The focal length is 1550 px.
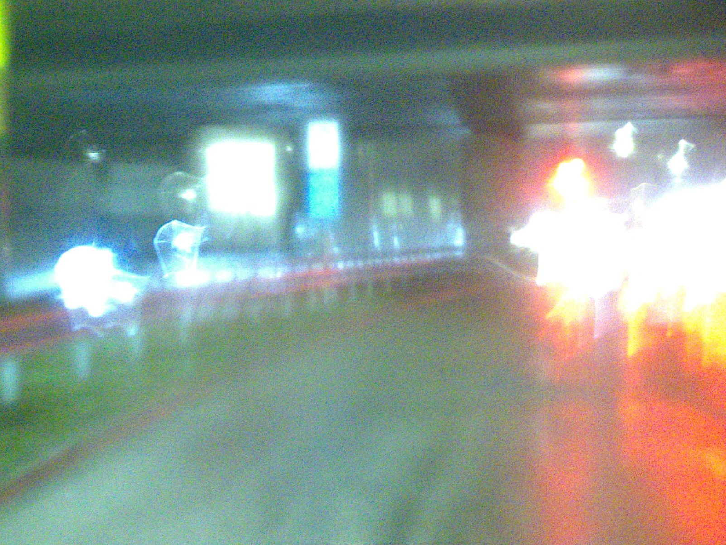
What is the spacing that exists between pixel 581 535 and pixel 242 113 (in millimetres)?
21536

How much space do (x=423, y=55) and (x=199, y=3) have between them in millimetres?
5030

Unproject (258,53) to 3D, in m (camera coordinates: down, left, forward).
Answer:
(-5.01, 2.40, 35.85)

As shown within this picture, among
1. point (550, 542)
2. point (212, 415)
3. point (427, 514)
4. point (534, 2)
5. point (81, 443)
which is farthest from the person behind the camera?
point (534, 2)

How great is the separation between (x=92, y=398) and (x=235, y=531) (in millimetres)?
5464

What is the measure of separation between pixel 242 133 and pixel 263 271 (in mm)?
2616

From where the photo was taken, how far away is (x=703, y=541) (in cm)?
818

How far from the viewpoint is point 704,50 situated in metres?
31.7

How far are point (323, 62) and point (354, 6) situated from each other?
119cm

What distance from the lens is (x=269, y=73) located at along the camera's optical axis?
117 ft

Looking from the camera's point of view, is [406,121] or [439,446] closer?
[439,446]

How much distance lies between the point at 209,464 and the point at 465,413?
3.96 meters

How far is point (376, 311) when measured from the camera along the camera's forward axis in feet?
87.8

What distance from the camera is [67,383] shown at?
48.6 feet

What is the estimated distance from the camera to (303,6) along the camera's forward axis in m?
29.2

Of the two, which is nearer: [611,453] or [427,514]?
[427,514]

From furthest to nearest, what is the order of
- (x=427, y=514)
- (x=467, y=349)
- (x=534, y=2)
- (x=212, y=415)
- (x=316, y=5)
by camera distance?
(x=534, y=2)
(x=316, y=5)
(x=467, y=349)
(x=212, y=415)
(x=427, y=514)

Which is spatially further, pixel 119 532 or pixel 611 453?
pixel 611 453

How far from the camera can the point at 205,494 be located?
9.55m

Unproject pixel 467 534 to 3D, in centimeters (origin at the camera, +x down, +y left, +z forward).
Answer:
(139, -56, 832)

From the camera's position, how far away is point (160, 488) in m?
9.71

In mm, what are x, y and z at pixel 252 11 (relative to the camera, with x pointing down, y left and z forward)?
(-4858, 2066, 29117)

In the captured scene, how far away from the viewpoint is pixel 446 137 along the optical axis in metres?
29.3
